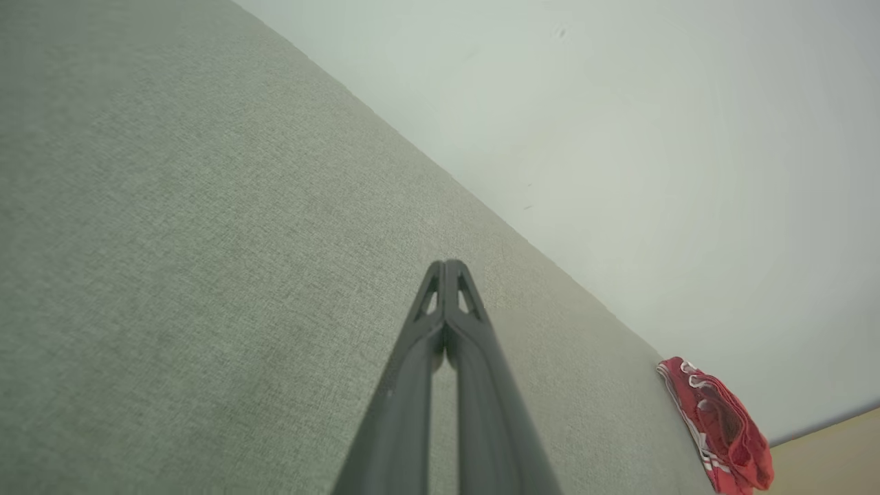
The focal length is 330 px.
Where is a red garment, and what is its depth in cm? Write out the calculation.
Position in the image: (731, 442)
Edges: (692, 435), (745, 410)
Span in the image = sqrt((745 - 692)^2 + (435 - 410)^2) = 59 px
True span: about 8.0 cm
Distance from the camera = focal length * true span / span in the image = 330 * 8.0 / 59 = 44.7 cm
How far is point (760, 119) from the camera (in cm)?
55.7
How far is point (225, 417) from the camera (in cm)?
14.5
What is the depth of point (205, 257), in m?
0.179
